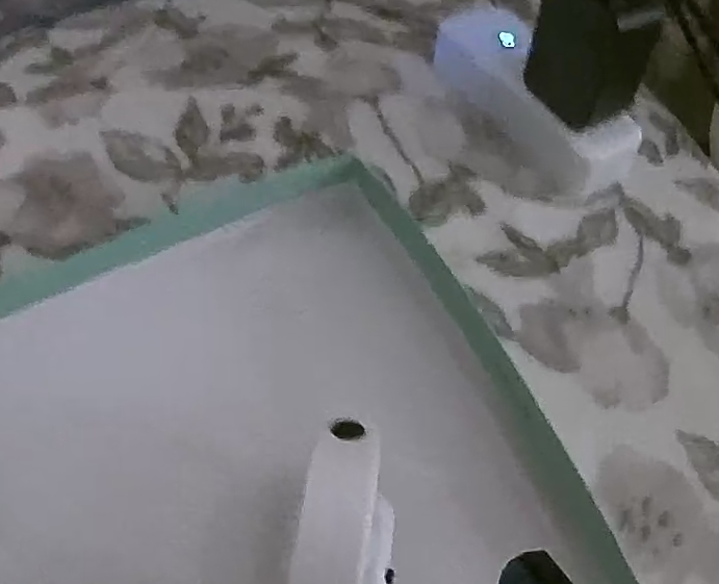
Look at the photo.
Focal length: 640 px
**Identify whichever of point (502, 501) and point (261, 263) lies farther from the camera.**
point (261, 263)

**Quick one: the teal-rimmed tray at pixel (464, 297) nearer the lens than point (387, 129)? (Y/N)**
Y

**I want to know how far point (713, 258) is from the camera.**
28 cm

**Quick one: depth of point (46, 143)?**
29 cm

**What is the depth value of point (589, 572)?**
19 cm

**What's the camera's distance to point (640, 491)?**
21 cm

